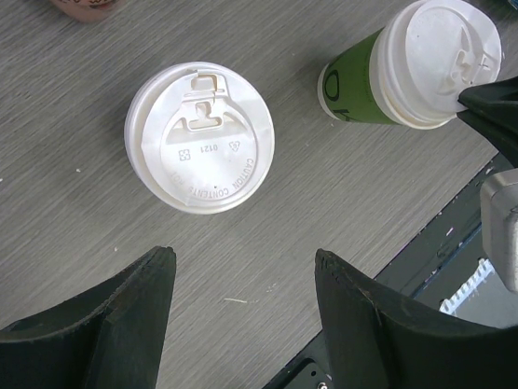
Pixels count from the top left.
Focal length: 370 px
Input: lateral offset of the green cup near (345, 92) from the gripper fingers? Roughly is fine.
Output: right by 83 millimeters
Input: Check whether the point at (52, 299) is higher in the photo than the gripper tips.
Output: no
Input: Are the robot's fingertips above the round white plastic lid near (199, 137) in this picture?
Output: no
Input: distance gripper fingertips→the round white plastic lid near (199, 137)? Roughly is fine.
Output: 90 millimeters
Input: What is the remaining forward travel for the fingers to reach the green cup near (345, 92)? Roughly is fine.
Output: 188 millimeters
